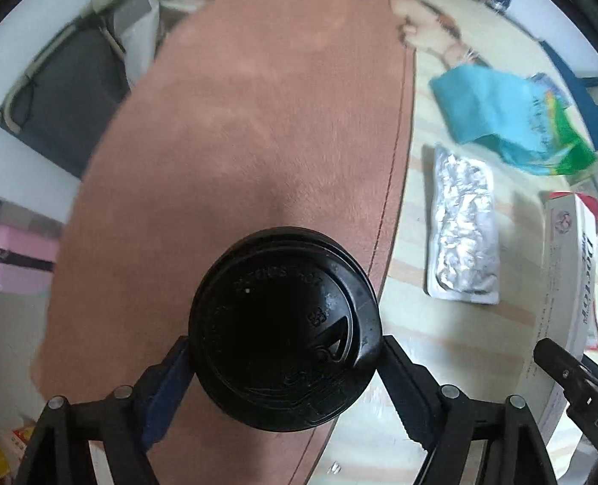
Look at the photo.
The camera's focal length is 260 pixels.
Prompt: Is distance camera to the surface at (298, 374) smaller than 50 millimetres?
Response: No

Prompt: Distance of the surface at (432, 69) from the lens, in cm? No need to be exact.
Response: 21 centimetres

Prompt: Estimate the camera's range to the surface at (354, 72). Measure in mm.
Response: 201 millimetres

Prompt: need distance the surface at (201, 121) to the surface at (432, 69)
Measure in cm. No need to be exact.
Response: 24 centimetres

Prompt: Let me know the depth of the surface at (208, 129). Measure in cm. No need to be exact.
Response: 18 centimetres

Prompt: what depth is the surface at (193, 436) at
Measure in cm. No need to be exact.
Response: 13 centimetres

